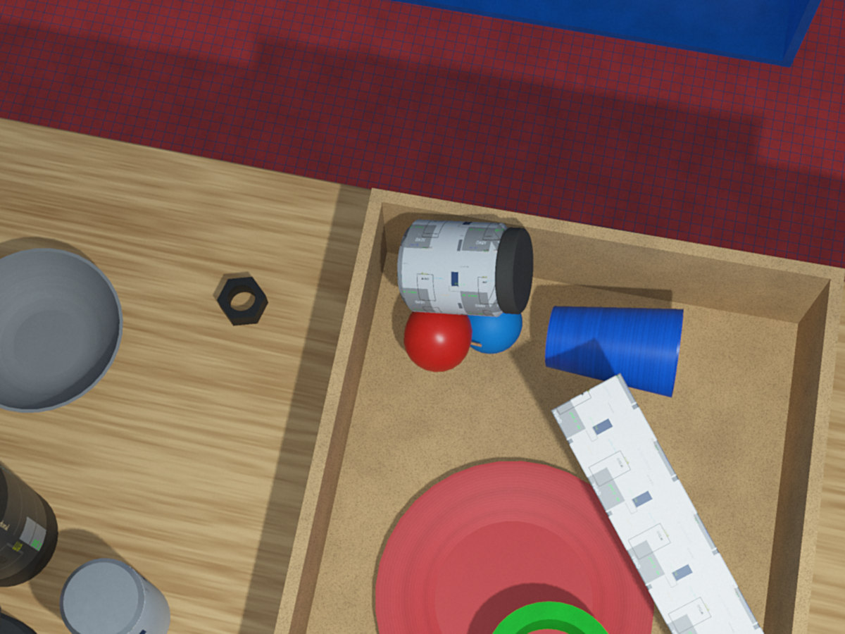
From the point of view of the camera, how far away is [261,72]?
2.313 meters

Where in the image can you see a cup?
[617, 344]

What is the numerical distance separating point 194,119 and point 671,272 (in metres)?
1.207

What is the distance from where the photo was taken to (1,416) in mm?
1303

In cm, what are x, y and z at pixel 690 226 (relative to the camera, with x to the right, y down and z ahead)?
(40.7, -13.7, 221.9)

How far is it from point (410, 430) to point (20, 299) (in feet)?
1.229

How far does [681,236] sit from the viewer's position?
2214 mm

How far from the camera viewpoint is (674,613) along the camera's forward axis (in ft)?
3.490

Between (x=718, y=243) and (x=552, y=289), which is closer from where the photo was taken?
(x=552, y=289)

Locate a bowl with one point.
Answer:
(54, 329)

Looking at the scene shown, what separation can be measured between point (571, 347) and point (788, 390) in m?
0.221

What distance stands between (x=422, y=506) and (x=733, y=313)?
1.094ft

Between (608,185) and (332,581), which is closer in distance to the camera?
(332,581)

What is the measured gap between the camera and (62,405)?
4.130 ft

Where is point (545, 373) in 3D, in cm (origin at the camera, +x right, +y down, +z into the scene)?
(11.0, 5.1, 130.6)

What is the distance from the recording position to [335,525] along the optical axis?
1.265 meters

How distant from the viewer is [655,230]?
2218 mm

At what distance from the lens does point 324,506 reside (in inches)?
47.45

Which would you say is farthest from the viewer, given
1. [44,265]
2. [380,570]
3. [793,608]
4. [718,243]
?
[718,243]
